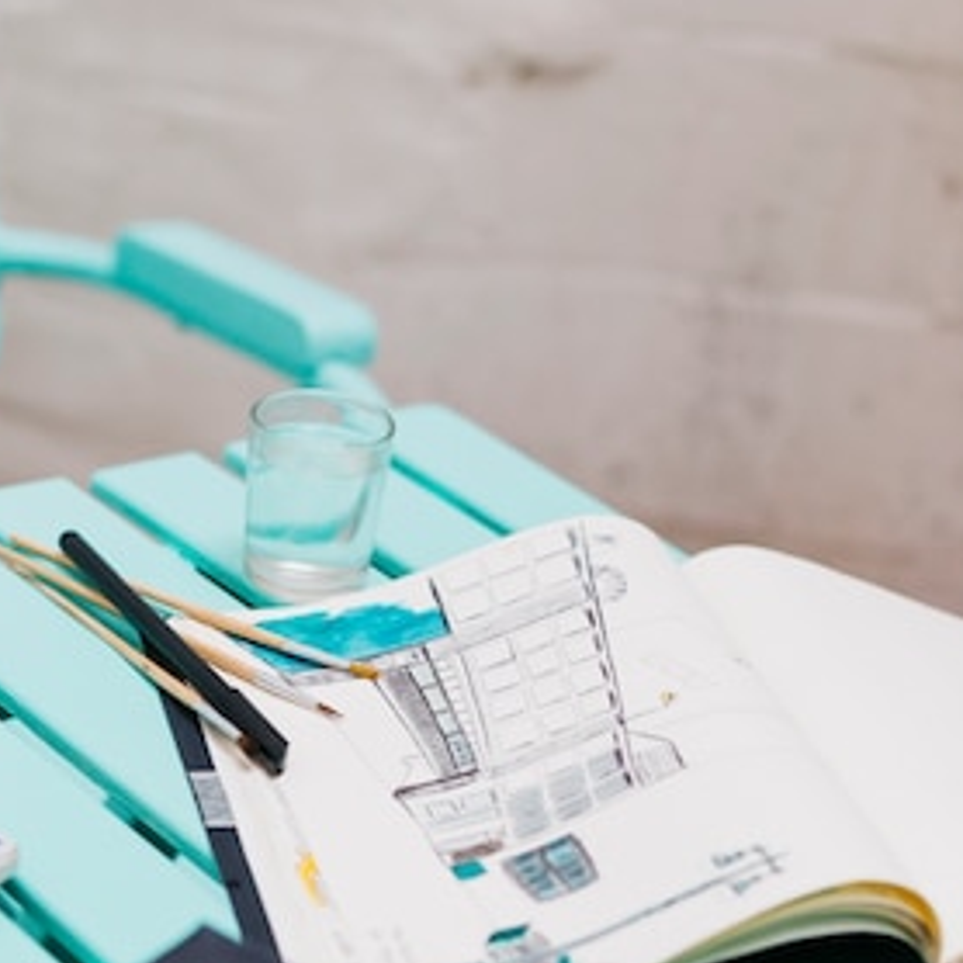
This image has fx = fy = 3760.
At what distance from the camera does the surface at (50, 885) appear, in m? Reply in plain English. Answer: From the viewpoint of this photo, the surface at (50, 885) is 1.28 meters away.
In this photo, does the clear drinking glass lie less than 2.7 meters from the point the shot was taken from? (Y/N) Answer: Y
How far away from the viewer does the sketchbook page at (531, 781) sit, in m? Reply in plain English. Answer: Relative to the camera, the sketchbook page at (531, 781) sits at a depth of 1.34 meters.
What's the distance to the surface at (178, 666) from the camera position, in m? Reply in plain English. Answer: The surface at (178, 666) is at a depth of 1.40 meters.
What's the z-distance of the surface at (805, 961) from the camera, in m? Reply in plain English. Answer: The distance between the lens and the surface at (805, 961) is 1.27 meters.
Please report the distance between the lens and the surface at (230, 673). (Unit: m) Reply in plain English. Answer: The distance from the camera to the surface at (230, 673) is 1.41 meters.
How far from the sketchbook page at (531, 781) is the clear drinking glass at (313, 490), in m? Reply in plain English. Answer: The estimated distance from the sketchbook page at (531, 781) to the clear drinking glass at (313, 490) is 0.22 meters.
